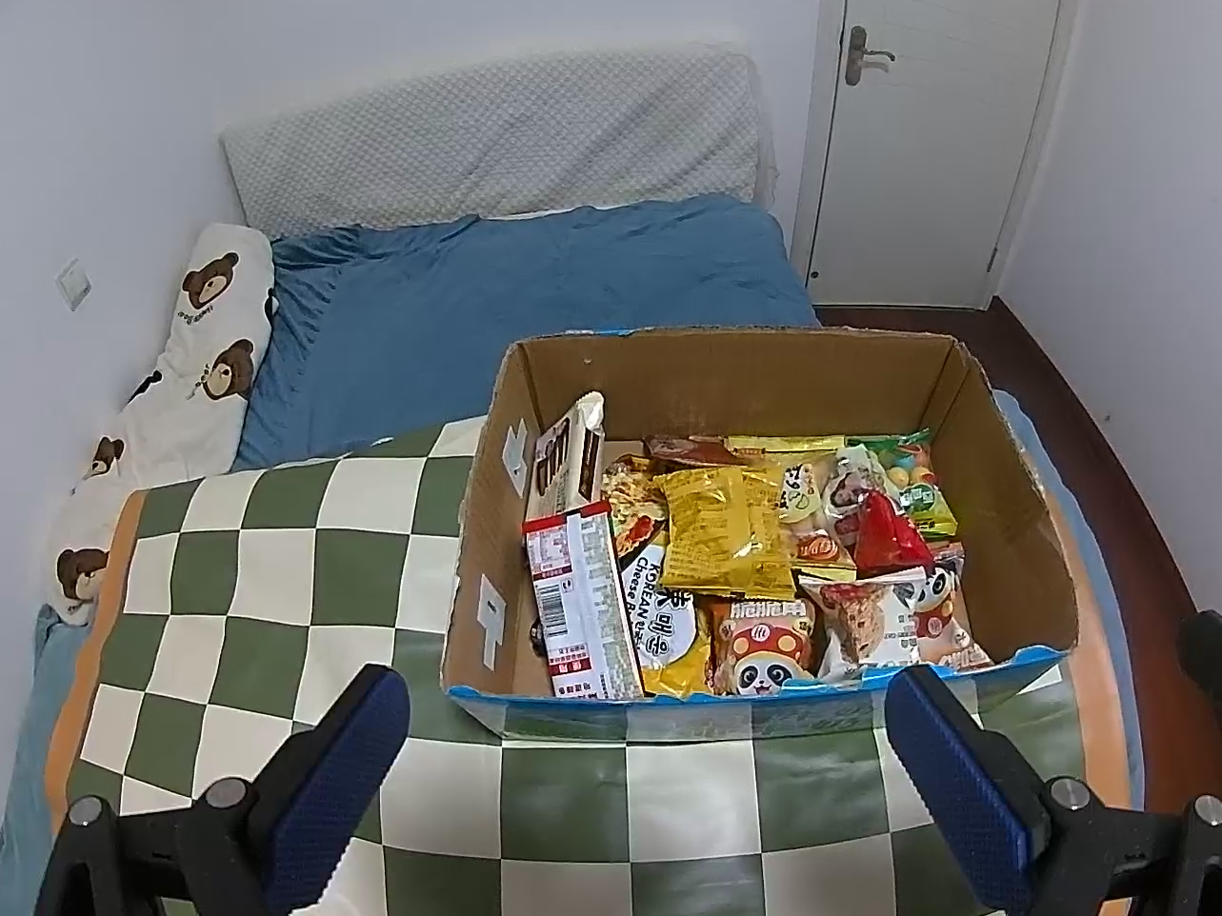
In the image, the yellow bag at column 722, row 528 is, relative to the green-and-cream checkered cloth at column 260, row 576, on the right.
To reach the red pouch, the bear-print pillow at column 184, row 386 would have to move horizontally in the image, toward the right.
Considering only the image's vertical axis, the way the green-and-cream checkered cloth at column 260, row 576 lies from the bear-print pillow at column 184, row 386 is down.
From the camera's view, relative to the bear-print pillow at column 184, row 386, the panda packet is on the right.
the depth move for the bear-print pillow at column 184, row 386 to reach the yellow bag at column 722, row 528, relative to the camera, is closer
With the red pouch as the reference, the red-and-white box at column 579, row 605 lies to the left in the picture.
